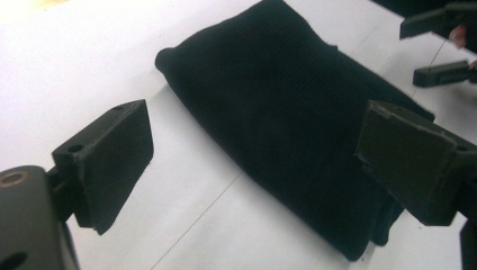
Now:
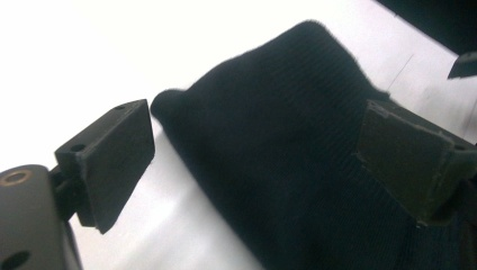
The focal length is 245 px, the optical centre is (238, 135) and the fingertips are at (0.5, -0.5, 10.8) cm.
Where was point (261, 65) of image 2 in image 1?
[235, 30]
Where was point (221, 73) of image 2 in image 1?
[204, 36]
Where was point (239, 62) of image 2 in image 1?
[218, 28]
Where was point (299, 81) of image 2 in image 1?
[264, 39]
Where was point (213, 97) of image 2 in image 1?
[198, 52]
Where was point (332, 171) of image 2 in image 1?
[289, 97]
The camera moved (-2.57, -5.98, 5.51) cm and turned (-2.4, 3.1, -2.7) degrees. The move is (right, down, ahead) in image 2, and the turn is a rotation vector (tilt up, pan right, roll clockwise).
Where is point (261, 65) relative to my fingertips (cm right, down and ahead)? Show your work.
Match in image 1: (235, 30)
Lens distortion: small
Without the rotation = (235, 30) rotated by (2.4, -3.1, 2.7) degrees = (227, 17)
Disparity in y = 17 - 65 = -48 px
Pixels from centre = 17 - 135 = -118 px
Depth = (focal length * move down - pixels from centre * move ahead) / disparity = (245 * (-5.98) - (-118) * 5.51) / (-48) = (-1465.1 - (-650.18)) / (-48) = -814.92 / (-48) = 17.0 cm
Right of the camera = (x - centre x) * depth / focal length = (261 - 238) * 17.0 / 245 = 1.6 cm
Down from the camera = (y - centre y) * depth / focal length = (65 - 135) * 17.0 / 245 = -4.9 cm
From the fingertips = (right, down, depth) - fingertips = (1.6, -4.9, 17.0) - (0.5, -0.5, 10.8) = (1.1, -4.4, 6.2) cm
Is that point where the fingertips would close? no
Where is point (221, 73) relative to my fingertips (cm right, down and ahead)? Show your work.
Match in image 1: (204, 36)
Lens distortion: small
Without the rotation = (204, 36) rotated by (2.4, -3.1, 2.7) degrees = (195, 21)
Disparity in y = 21 - 73 = -52 px
Pixels from centre = 21 - 135 = -114 px
Depth = (focal length * move down - pixels from centre * move ahead) / disparity = (245 * (-5.98) - (-114) * 5.51) / (-52) = (-1465.1 - (-628.14)) / (-52) = -836.96 / (-52) = 16.1 cm
Right of the camera = (x - centre x) * depth / focal length = (221 - 238) * 16.1 / 245 = -1.1 cm
Down from the camera = (y - centre y) * depth / focal length = (73 - 135) * 16.1 / 245 = -4.1 cm
From the fingertips = (right, down, depth) - fingertips = (-1.1, -4.1, 16.1) - (0.5, -0.5, 10.8) = (-1.6, -3.6, 5.3) cm
Is that point where the fingertips would close? no
